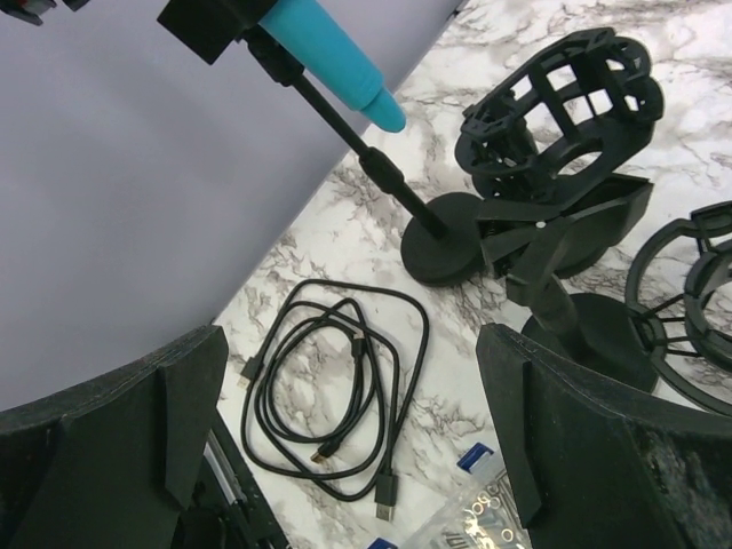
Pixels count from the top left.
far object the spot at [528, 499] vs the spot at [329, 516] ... The spot at [329, 516].
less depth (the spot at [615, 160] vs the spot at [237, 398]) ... The spot at [615, 160].
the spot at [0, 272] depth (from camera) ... 51.6 cm.
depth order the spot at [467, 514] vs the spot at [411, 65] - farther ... The spot at [411, 65].
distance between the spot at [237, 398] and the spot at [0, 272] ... 31.1 cm.
